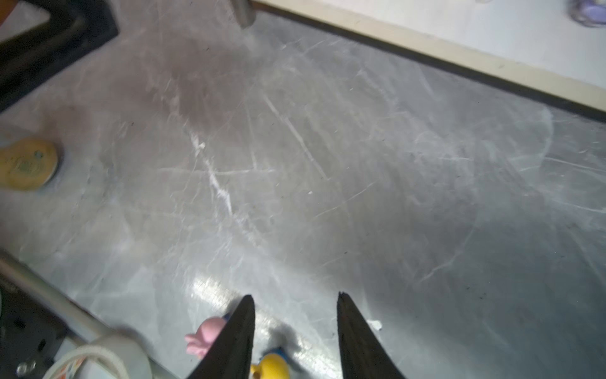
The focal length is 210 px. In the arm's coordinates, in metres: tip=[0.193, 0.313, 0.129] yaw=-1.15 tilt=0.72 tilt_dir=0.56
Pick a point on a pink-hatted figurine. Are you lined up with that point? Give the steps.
Pink-hatted figurine: pixel (200, 341)
Going straight down, the gripper lands at: (312, 272)
Offset right in the picture ≈ -0.084 m
Offset up in the picture ≈ -0.044 m
Picture right, in the arm's axes = (cos(yaw), sin(yaw)) = (cos(-1.15), sin(-1.15)) = (0.408, -0.913)
Picture up, in the arm's axes = (-sin(yaw), cos(yaw)) = (0.913, 0.408)
Move = offset right × picture right + offset up × picture up = -0.084 × (0.408, -0.913) + (-0.044) × (0.913, 0.408) = (-0.074, 0.059) m
Target = tip + move = (0.193, 0.313) + (-0.074, 0.059) = (0.119, 0.372) m
Distance to move = √((-0.074)² + 0.059²) = 0.095 m
Lined up (within 0.02 m)? 0.095 ≥ 0.02, so no
